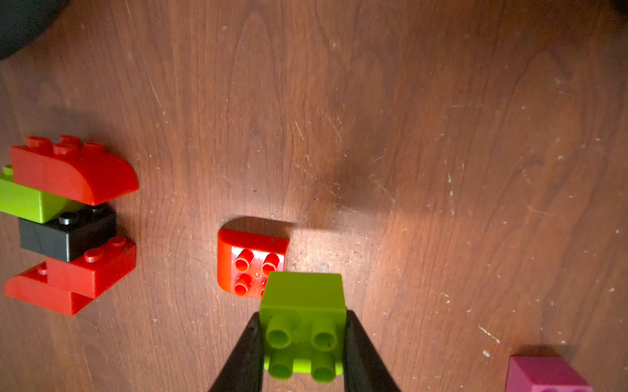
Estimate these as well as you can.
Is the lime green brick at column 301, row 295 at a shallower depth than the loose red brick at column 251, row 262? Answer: Yep.
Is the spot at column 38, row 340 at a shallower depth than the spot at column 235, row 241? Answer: Nope.
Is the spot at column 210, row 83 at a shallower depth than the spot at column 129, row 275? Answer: Yep.
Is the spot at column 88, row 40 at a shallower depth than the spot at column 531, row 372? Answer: Yep.
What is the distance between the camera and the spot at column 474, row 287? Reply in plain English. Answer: From where the picture was taken, the spot at column 474, row 287 is about 15.8 cm away.
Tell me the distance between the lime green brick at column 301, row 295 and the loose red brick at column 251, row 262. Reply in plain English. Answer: The distance from the lime green brick at column 301, row 295 to the loose red brick at column 251, row 262 is 5.6 cm.
